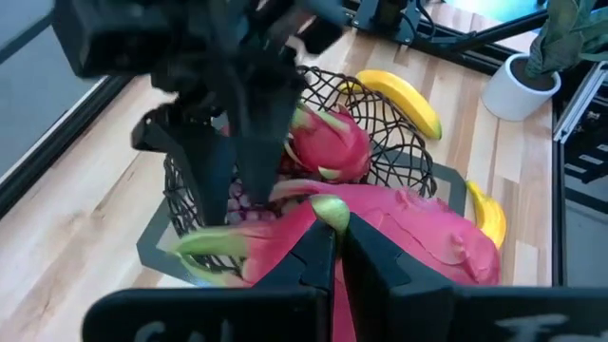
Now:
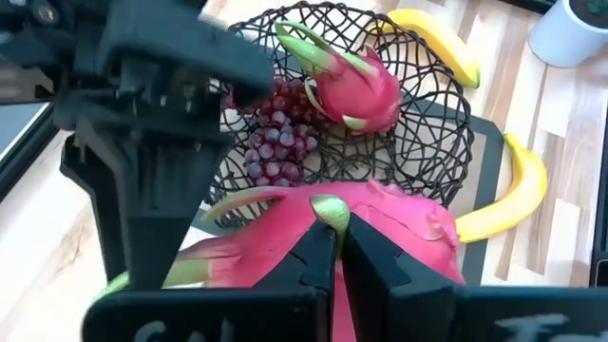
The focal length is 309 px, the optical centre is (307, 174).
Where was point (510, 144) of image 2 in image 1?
[472, 190]
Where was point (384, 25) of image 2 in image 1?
[354, 85]
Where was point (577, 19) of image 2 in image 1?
[518, 82]
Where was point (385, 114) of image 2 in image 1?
[357, 165]
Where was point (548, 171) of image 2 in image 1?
[507, 214]
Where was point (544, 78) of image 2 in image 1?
[497, 131]
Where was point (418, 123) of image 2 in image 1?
[388, 172]
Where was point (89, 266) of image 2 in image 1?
[59, 321]
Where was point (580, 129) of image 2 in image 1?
[532, 176]
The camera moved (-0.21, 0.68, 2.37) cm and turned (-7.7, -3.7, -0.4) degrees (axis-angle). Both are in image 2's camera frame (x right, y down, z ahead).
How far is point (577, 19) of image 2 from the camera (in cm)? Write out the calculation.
Same point in image 1: (518, 82)
Lens distortion: small
Corrected for the turn = (518, 82) rotated by (7.7, 3.7, 0.4) degrees = (562, 30)
Disparity in x = 562 - 577 = -15 px
Pixels from centre = 562 - 307 = 255 px
Depth = (focal length · move right - pixels from centre · move ahead) / disparity = (309 · (-0.21) - 255 · 2.37) / (-15) = (-64.89 - 604.35) / (-15) = -669.24 / (-15) = 44.6 cm
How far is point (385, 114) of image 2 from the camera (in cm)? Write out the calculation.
Same point in image 1: (357, 165)
Lens distortion: small
Corrected for the turn = (357, 165) rotated by (7.7, 3.7, 0.4) degrees = (379, 123)
Disparity in y = 123 - 114 = 9 px, too small to triangulate
Estimated depth ≈ 37.0 cm
